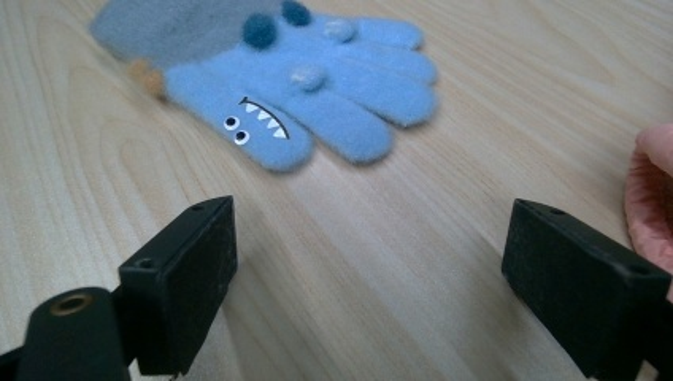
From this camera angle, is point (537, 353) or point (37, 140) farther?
point (37, 140)

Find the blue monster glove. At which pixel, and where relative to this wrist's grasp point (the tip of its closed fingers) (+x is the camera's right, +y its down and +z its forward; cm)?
(302, 88), offset (-2.1, -4.4, 1.4)

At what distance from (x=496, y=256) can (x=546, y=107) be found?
68 millimetres

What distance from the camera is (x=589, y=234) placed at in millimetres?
69

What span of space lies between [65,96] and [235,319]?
4.60 inches

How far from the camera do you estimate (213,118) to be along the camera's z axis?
121mm

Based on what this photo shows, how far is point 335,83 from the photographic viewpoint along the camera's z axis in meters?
0.129

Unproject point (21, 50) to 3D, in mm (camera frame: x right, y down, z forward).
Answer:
(-138, -62, 151)

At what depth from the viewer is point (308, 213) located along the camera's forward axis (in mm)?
111

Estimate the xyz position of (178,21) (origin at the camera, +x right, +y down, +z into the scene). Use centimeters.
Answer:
(-6.3, -6.7, 13.7)

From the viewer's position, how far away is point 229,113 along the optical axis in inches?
4.80

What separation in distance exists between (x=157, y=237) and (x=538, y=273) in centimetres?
8.0

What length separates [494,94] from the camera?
0.446ft

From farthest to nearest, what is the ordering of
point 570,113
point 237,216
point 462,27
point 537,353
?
point 462,27, point 570,113, point 237,216, point 537,353

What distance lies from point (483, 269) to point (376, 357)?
0.133 feet

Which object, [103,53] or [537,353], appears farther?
[103,53]

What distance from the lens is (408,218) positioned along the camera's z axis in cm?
11.0

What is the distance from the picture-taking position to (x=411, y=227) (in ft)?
0.356
